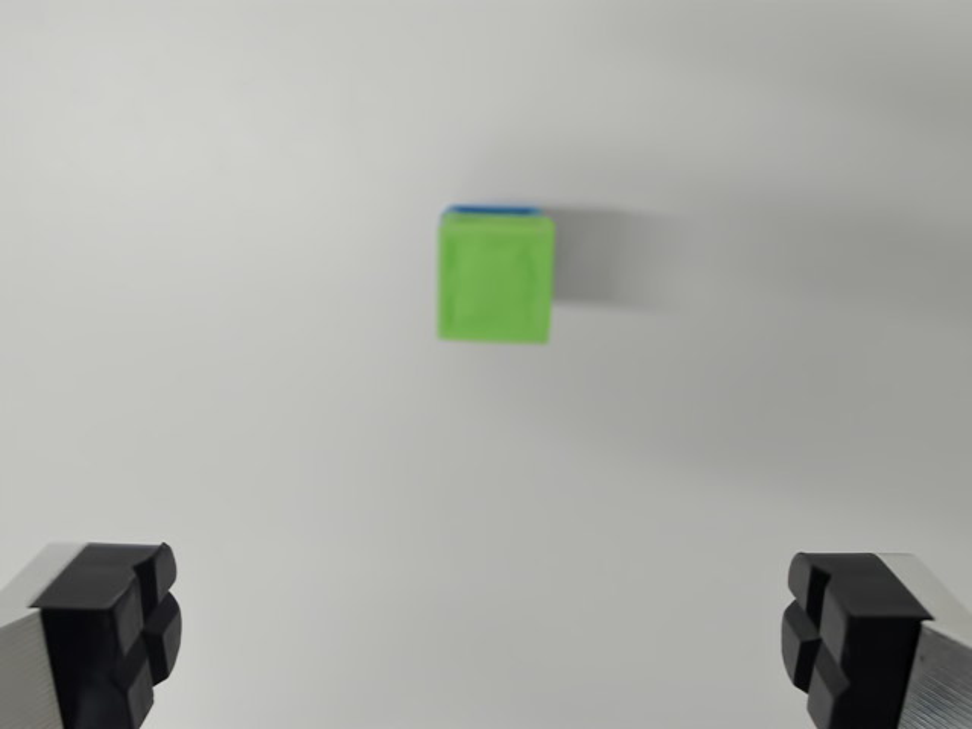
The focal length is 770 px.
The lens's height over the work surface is 0.462m.
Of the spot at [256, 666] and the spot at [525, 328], the spot at [525, 328] is higher.
